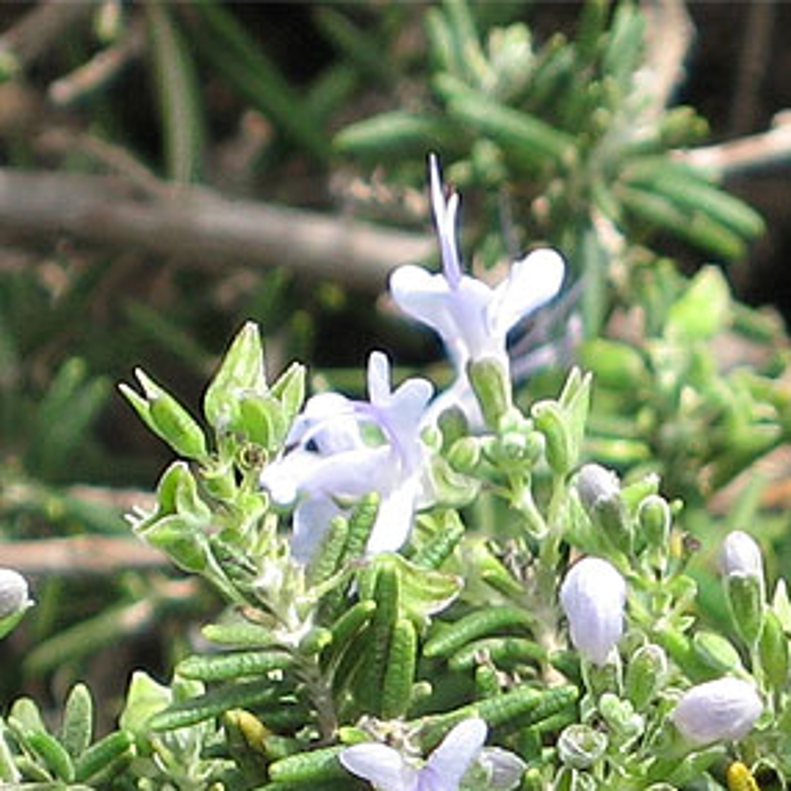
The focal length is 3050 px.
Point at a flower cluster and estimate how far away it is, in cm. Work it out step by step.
Location: (410, 405)
Endpoints: (294, 557), (537, 250)
Size in the image = sqrt((537 - 294)**2 + (557 - 250)**2) = 392 px
Real size ~ 3.3 cm
Distance = focal length * real size / size in the image = 3050 * 3.3 / 392 = 25.7 cm
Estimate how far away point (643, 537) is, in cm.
26.0
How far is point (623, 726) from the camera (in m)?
0.243
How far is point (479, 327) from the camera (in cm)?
26.2
